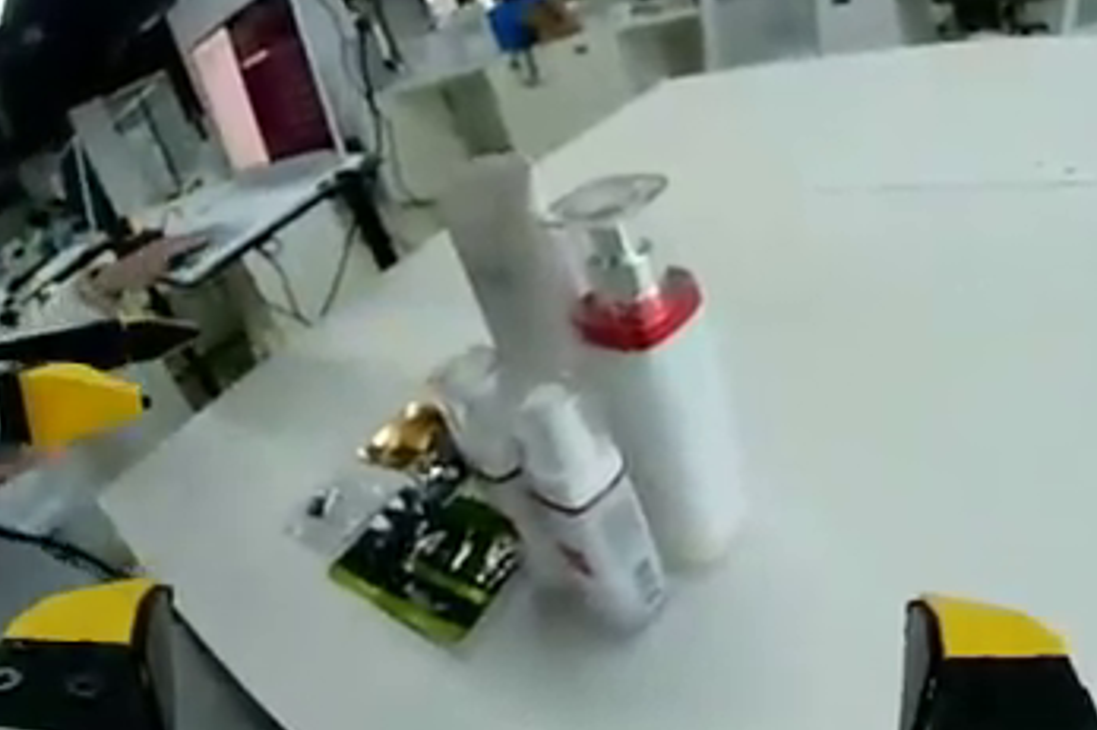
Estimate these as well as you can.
**Judging by depth from the camera, is the small white bottle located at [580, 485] closer or farther than the green packet?**
Closer.

**Is the small white bottle slimmer than 0.019 m? Yes or no?**
No.

